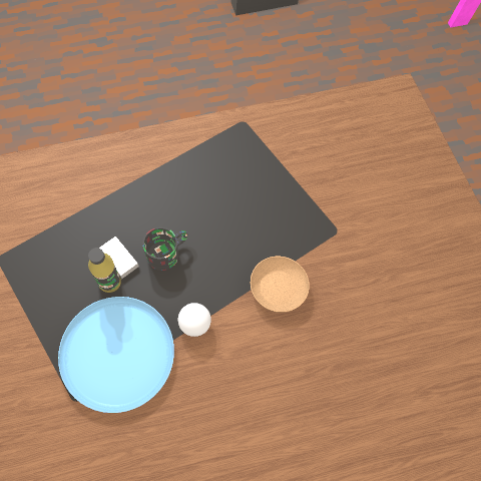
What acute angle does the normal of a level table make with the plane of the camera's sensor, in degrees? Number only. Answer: 66
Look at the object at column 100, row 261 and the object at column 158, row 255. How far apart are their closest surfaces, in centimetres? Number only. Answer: 6.9
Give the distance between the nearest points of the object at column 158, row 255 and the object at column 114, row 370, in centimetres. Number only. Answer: 8.3
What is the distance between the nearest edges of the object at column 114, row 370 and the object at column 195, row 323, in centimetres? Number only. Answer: 2.1
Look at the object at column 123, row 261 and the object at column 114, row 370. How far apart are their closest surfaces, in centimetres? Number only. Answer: 4.8
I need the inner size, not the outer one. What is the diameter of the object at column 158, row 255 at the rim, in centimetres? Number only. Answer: 6.7
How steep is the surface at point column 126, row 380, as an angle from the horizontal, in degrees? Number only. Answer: 0
